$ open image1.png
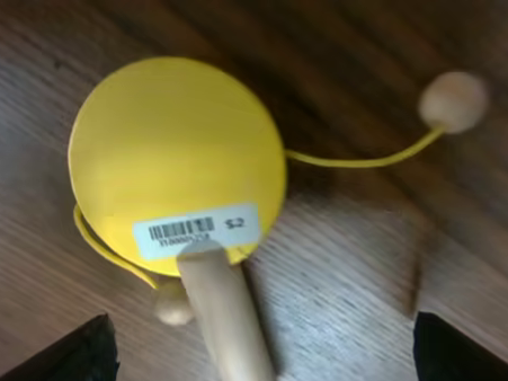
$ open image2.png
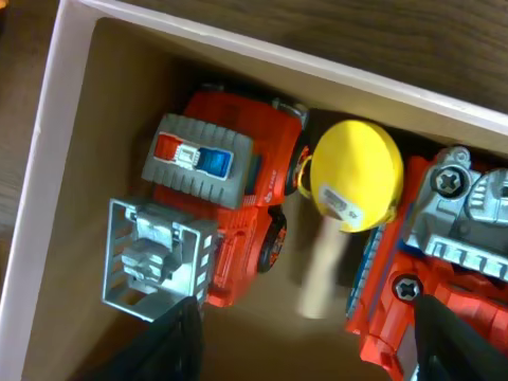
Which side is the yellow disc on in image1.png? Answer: left
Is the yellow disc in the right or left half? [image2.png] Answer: right
